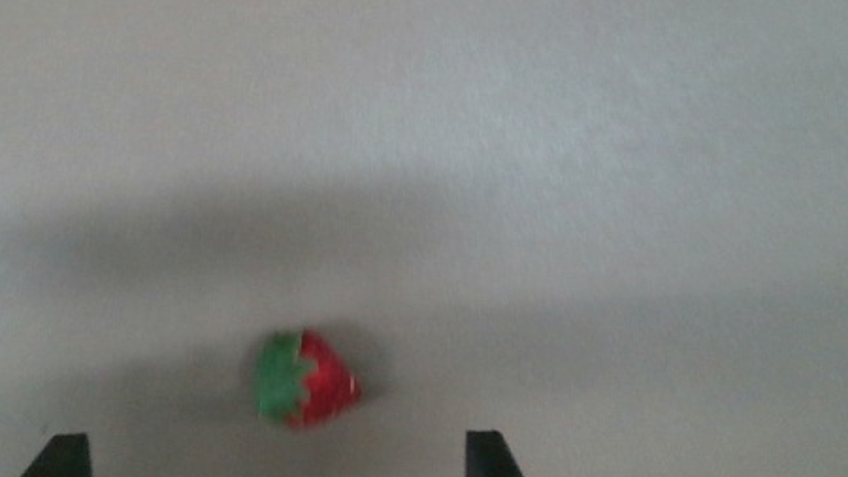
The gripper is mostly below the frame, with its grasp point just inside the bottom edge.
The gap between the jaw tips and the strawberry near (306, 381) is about 9 cm.
